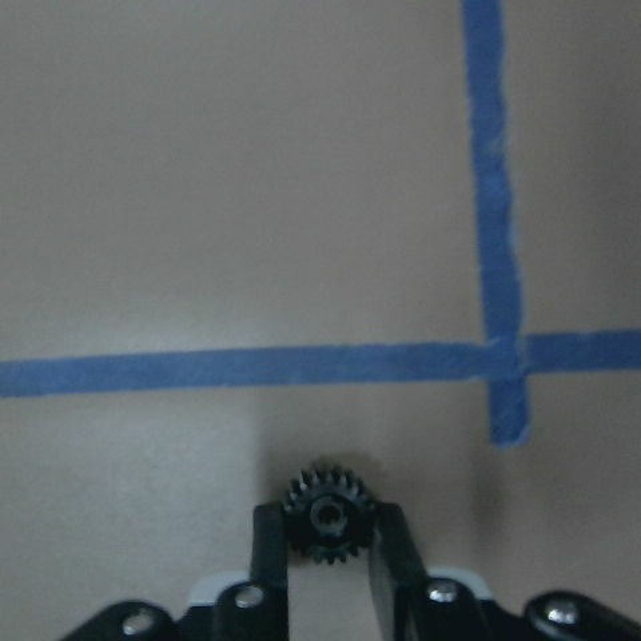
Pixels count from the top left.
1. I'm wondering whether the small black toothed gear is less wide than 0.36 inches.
No.
